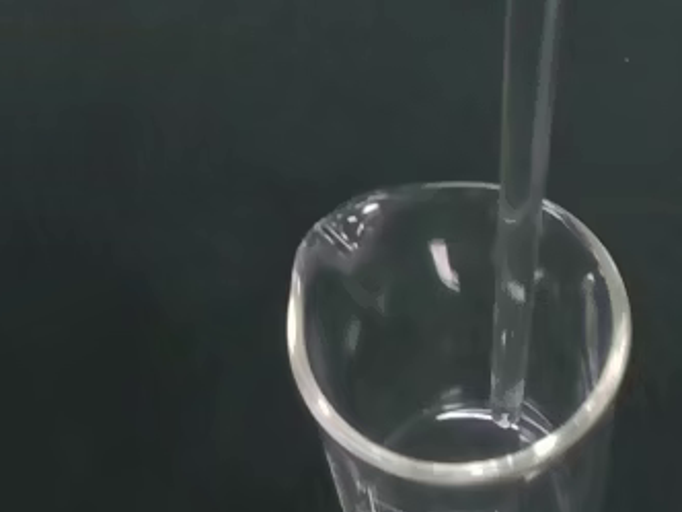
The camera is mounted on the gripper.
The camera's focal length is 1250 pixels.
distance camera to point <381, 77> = 41cm
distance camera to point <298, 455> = 34cm
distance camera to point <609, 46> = 41cm
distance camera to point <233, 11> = 44cm
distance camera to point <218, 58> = 43cm
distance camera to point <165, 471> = 34cm
